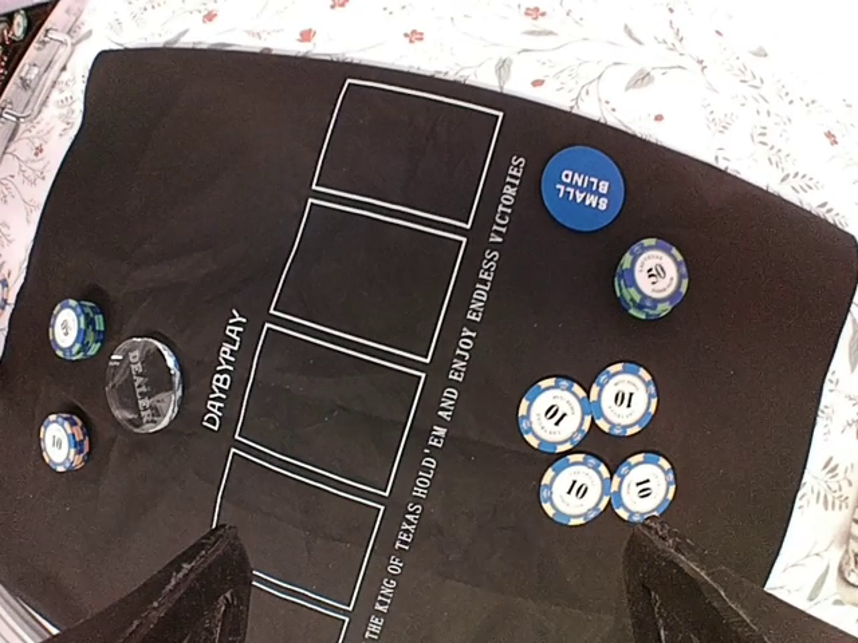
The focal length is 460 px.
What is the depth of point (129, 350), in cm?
24.9
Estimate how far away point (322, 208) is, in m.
0.256
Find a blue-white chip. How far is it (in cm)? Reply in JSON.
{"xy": [555, 415], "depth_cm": 23.3}
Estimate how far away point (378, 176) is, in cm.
25.4
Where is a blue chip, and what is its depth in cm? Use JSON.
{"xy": [582, 181], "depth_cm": 24.1}
